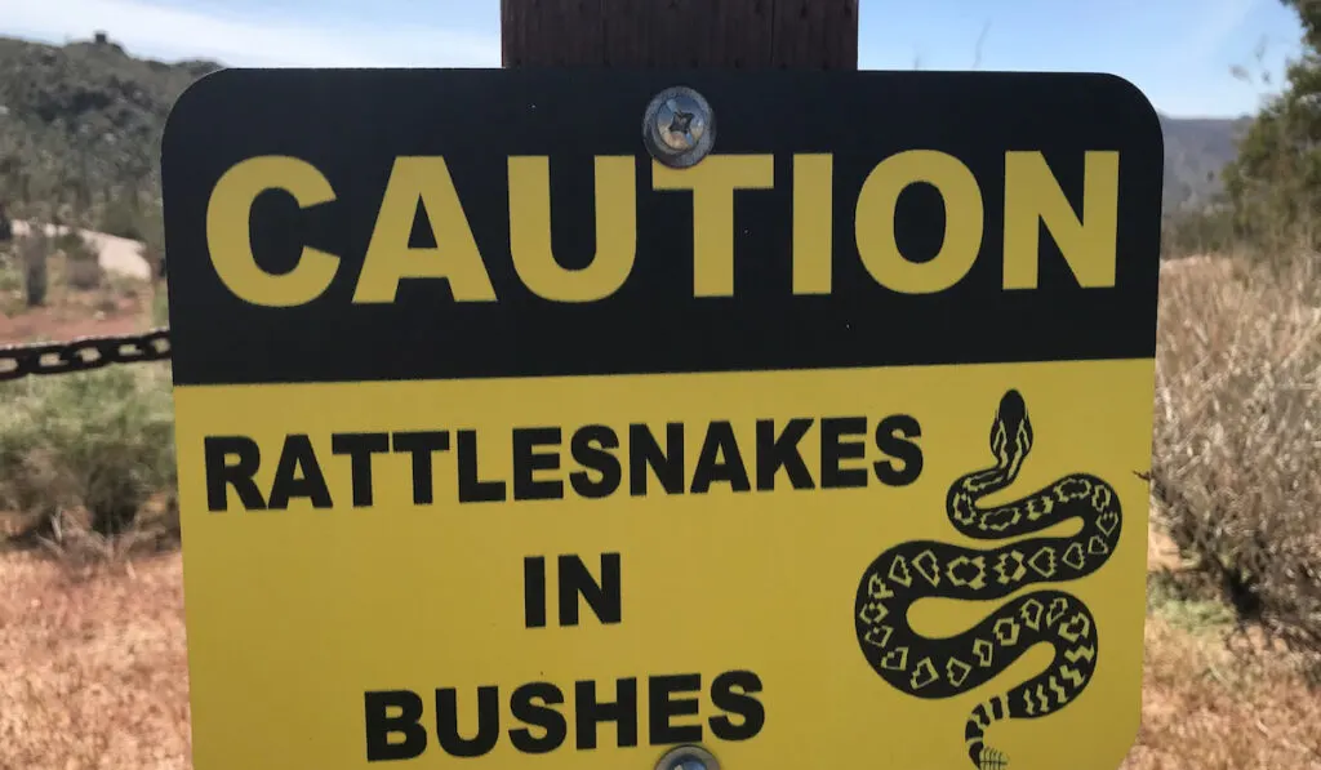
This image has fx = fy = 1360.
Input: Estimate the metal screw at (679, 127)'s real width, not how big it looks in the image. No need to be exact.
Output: 2 centimetres
